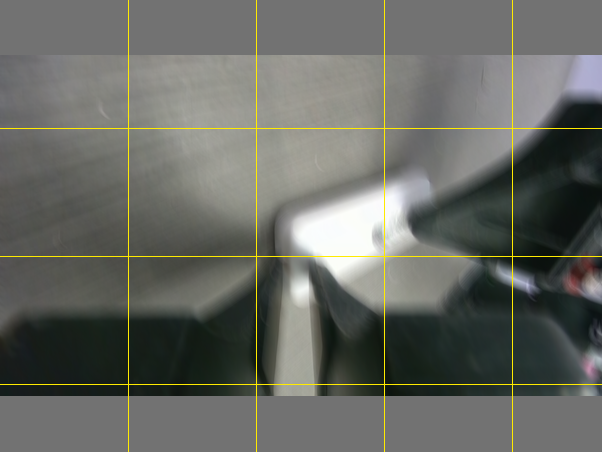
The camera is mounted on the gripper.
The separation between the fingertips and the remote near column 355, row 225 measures 4.0 cm.
